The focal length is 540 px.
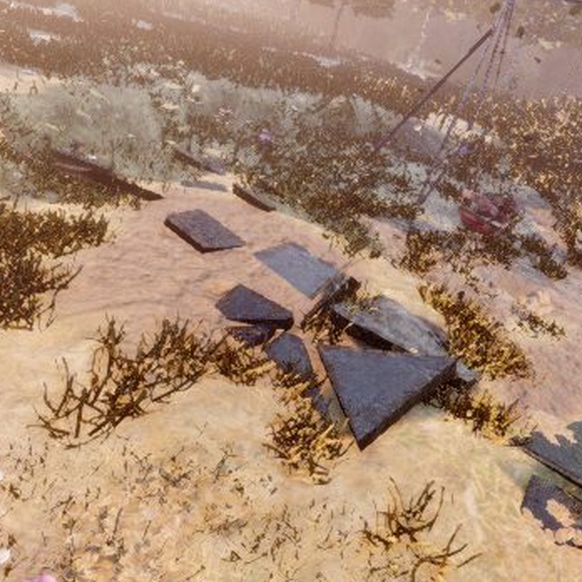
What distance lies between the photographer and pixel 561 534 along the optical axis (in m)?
5.53

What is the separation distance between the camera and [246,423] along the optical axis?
611cm

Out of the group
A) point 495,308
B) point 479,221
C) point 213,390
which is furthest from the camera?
point 479,221

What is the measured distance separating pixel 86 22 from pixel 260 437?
22.2 meters

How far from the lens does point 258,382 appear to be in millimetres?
6917

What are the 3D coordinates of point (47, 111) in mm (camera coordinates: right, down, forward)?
(-5294, -4080, 12622)

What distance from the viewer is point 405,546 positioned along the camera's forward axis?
5.22 meters

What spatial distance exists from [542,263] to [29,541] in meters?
12.1

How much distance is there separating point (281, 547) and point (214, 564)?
1.99 ft

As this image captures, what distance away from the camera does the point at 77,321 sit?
6.90 metres

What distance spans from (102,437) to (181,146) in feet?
33.1

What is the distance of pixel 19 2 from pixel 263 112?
1382 centimetres

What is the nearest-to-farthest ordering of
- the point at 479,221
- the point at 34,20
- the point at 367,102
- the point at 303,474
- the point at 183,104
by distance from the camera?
the point at 303,474
the point at 479,221
the point at 183,104
the point at 34,20
the point at 367,102

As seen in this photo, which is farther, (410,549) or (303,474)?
(303,474)

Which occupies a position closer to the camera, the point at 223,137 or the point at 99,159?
the point at 99,159

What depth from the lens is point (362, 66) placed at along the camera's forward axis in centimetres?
3686

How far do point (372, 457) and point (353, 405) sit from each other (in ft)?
2.02

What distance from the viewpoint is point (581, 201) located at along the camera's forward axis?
1927 centimetres

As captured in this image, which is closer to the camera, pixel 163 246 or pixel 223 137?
pixel 163 246

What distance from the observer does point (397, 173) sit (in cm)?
1715

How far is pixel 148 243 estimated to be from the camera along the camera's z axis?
31.5 ft

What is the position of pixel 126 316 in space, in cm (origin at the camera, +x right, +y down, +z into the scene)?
(-197, 27, 715)

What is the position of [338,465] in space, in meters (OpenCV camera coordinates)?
(0.56, 1.85, 5.99)
